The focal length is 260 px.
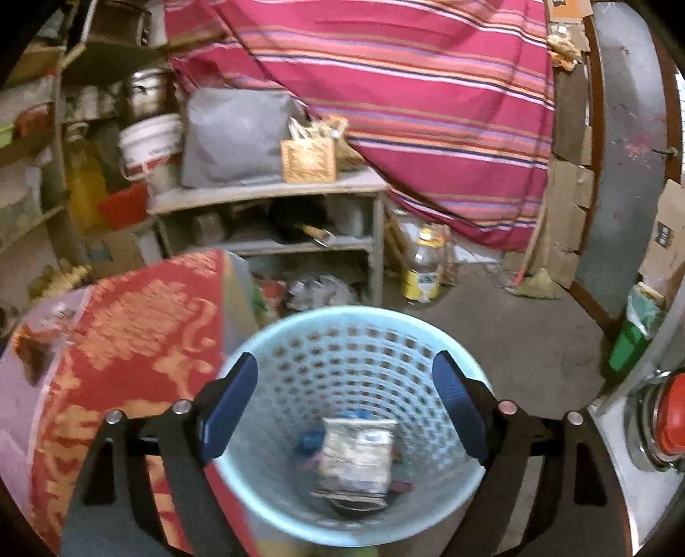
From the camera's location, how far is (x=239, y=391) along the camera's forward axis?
3.62 inches

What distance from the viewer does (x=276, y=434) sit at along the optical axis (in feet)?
0.977

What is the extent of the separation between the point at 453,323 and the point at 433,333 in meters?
0.827

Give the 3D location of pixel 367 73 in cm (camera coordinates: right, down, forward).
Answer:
(9.2, -80.3, 78.2)

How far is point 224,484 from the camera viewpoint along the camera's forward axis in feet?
0.479

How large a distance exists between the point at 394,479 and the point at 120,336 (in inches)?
17.52

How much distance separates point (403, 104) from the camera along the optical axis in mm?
848

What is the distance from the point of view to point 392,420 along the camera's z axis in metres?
0.333

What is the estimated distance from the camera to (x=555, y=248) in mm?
1112

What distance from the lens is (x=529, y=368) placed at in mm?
771

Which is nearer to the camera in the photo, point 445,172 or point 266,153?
point 266,153

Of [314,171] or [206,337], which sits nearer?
[206,337]

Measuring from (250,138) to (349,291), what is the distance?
0.631 m

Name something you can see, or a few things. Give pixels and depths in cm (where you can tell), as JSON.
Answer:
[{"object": "silvery wrapper", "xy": [358, 459], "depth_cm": 27.9}, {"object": "plastic bottle", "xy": [422, 270], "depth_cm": 101.8}, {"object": "basket", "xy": [278, 506]}]

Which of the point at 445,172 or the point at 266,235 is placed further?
the point at 445,172

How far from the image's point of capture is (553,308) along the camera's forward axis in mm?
1026

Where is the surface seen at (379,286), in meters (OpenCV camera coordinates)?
(0.121, 0.018, 0.873)

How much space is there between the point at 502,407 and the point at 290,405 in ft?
0.999
